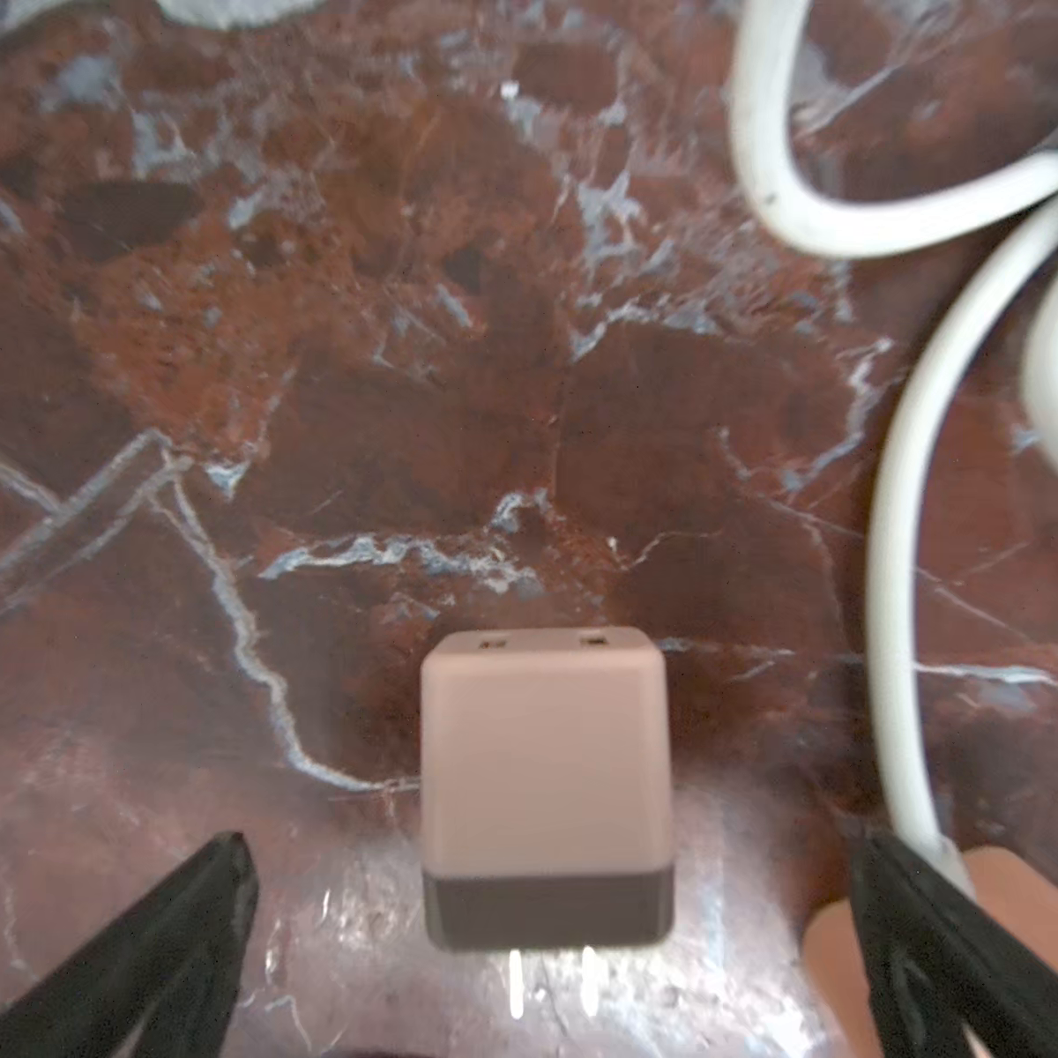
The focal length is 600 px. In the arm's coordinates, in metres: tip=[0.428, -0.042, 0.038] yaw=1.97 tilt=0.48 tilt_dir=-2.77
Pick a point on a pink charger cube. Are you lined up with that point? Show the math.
Pink charger cube: pixel (545, 778)
Where the gripper would land: (549, 862)
Offset right in the image ≈ -0.001 m
Offset up in the image ≈ 0.012 m
Image right, in the arm's axes = (cos(yaw), sin(yaw)) = (cos(1.97), sin(1.97)) = (-0.389, 0.921)
Image up, in the arm's axes = (-sin(yaw), cos(yaw)) = (-0.921, -0.389)
Move = offset right × image right + offset up × image up = -0.001 × (-0.389, 0.921) + 0.012 × (-0.921, -0.389) = (-0.011, -0.006) m
Target = tip + move = (0.428, -0.042) + (-0.011, -0.006) = (0.417, -0.048) m
Distance to move = √((-0.011)² + (-0.006)²) = 0.013 m
Lined up (within 0.02 m)? 0.013 < 0.02, so yes
